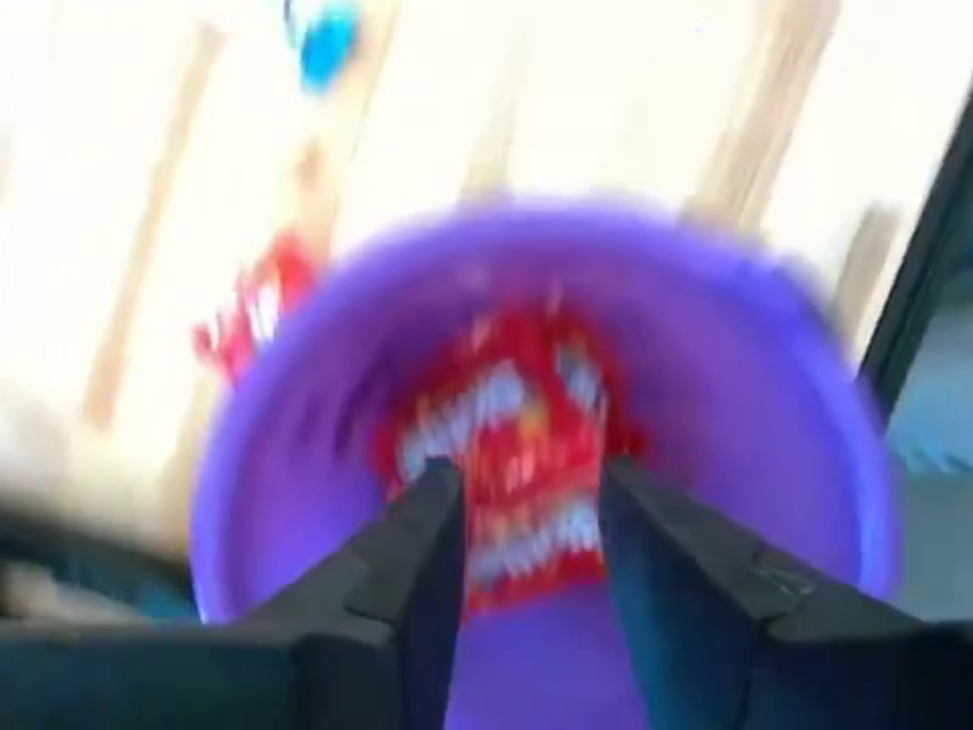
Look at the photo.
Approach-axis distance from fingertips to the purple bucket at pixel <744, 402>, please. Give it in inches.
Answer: 3.0 inches.
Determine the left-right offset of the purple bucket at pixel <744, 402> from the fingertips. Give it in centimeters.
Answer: Right by 6.7 centimeters.
